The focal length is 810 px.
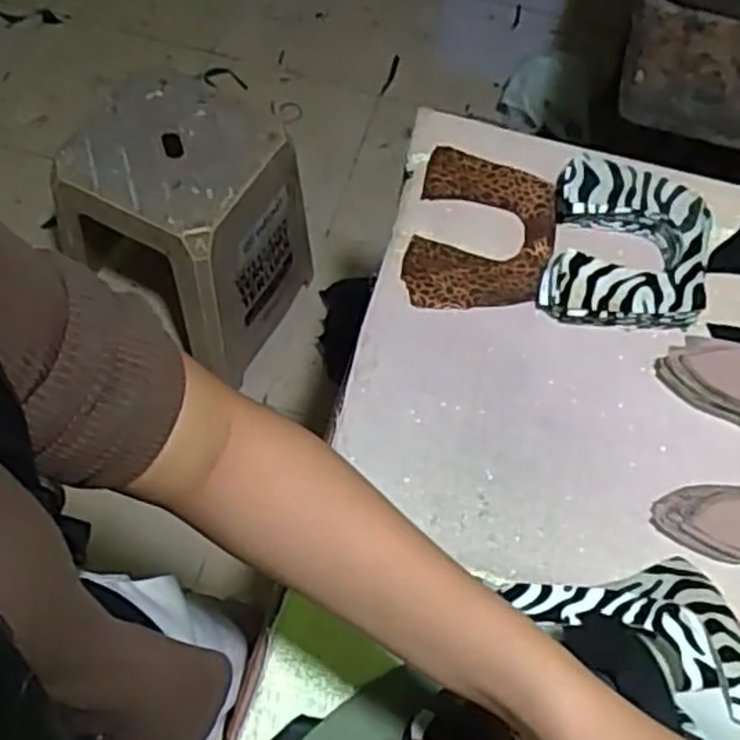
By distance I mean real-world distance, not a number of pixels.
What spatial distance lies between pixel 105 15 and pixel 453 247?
145.1cm

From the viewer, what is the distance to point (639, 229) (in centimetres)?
73.5

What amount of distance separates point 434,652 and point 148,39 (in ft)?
5.712

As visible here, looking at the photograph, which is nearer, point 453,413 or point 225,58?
point 453,413

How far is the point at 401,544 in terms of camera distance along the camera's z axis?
360 millimetres

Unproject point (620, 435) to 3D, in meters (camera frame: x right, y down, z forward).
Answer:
(0.199, 0.052, 0.651)

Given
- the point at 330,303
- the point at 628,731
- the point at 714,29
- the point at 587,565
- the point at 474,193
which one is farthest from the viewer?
the point at 330,303

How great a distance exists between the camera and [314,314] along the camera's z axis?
1.486 metres

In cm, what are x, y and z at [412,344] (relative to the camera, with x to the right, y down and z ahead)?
(3.5, -2.1, 68.1)

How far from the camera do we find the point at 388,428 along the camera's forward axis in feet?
2.095

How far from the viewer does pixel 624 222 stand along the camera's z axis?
2.406 feet

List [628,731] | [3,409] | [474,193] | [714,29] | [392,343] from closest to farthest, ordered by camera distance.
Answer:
[3,409], [628,731], [392,343], [474,193], [714,29]

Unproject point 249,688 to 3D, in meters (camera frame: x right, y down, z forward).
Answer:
(-0.082, 0.216, 0.545)

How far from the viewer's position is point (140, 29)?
1790 millimetres

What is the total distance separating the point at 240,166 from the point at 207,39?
770 millimetres

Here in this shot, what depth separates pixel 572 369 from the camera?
0.682 m

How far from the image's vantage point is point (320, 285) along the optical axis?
61.49 inches

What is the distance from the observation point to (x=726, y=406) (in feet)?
2.151

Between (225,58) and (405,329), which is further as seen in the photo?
(225,58)

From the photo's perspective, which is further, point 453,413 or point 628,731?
point 453,413

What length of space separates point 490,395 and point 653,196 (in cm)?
23.1

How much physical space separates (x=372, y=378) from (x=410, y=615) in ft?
1.076
